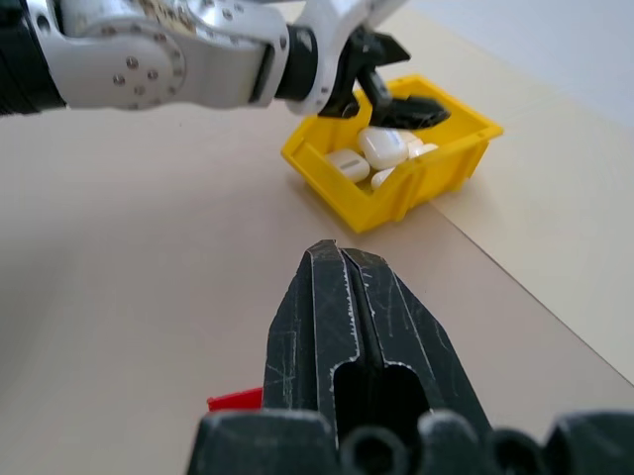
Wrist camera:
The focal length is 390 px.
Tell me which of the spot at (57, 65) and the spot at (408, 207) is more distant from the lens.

The spot at (408, 207)

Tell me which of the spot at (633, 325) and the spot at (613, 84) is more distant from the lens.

The spot at (613, 84)

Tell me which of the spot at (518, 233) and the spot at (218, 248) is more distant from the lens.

The spot at (518, 233)

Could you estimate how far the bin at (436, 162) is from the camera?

~13.1 inches

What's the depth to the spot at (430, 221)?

~14.7 inches

